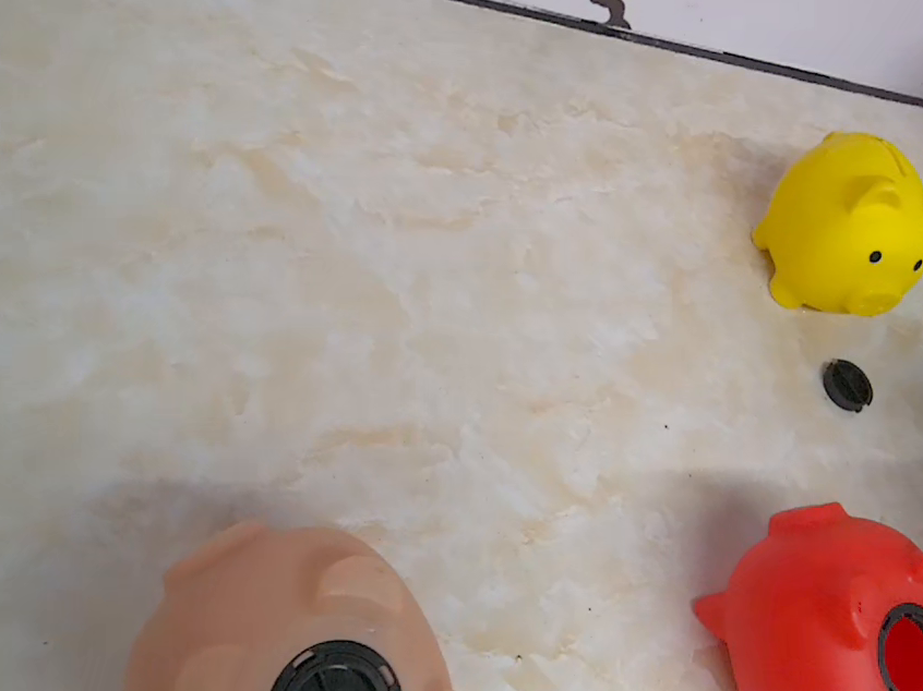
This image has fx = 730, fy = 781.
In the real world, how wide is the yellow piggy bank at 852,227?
109 mm.

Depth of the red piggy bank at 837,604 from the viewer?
311 mm.

